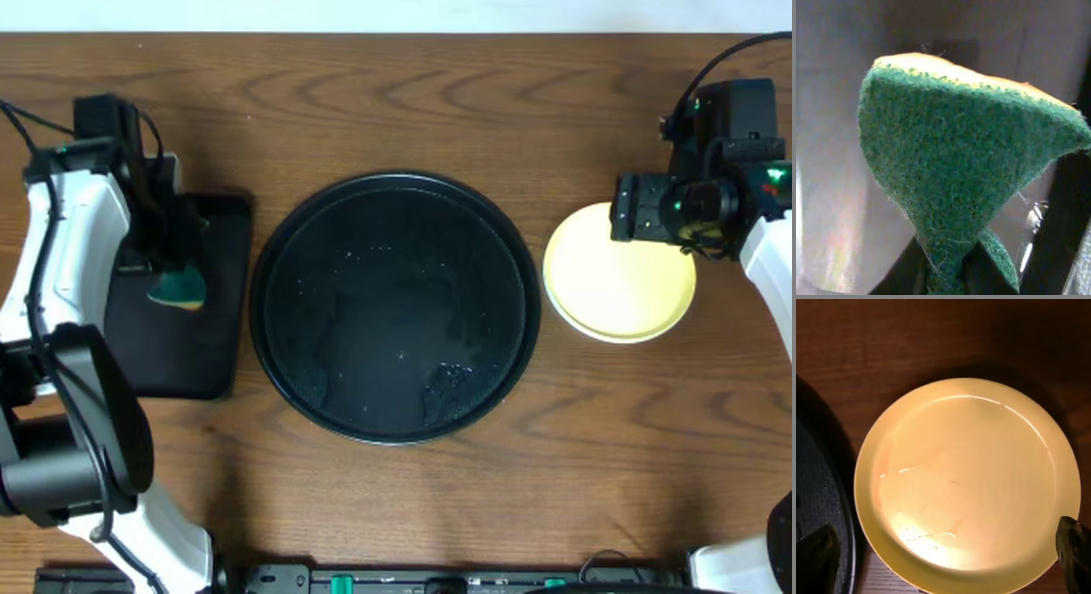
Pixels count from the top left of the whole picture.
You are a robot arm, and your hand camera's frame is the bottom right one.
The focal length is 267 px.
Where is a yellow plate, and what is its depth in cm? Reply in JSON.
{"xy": [967, 479], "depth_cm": 23.9}
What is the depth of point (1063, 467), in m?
0.219
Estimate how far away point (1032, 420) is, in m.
0.220
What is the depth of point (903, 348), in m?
0.249
